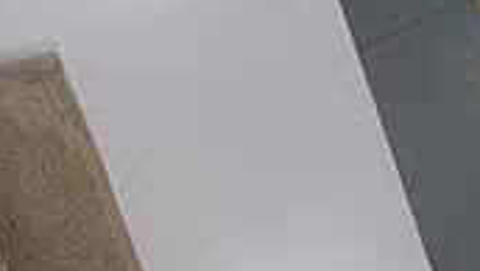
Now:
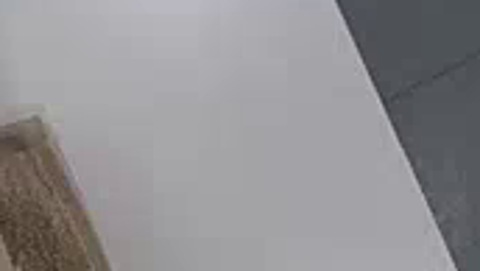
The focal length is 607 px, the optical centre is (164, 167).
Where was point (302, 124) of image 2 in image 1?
[290, 55]
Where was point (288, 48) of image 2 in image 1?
out of view
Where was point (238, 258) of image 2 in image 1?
[236, 160]
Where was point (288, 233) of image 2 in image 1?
[275, 144]
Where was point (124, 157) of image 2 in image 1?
[150, 69]
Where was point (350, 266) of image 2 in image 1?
[321, 175]
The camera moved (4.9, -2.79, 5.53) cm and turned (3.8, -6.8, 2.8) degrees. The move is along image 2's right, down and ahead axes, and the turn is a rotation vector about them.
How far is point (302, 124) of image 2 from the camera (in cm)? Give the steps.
In image 1: (290, 55)
Lens distortion: small
With the camera's turn undone = (290, 55) rotated by (-3.8, 6.8, -2.8) degrees = (361, 85)
Disparity in x = 361 - 302 = 59 px
Pixels from centre = 361 - 164 = 197 px
Depth = (focal length · move right - pixels from centre · move ahead) / disparity = (607 · 4.9 - 197 · 5.53) / 59 = (2974.3 - 1089.41) / 59 = 1884.89 / 59 = 31.9 cm
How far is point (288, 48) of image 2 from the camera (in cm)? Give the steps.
In image 1: out of view, so can't triangulate
Depth by eye ≈ 32.8 cm
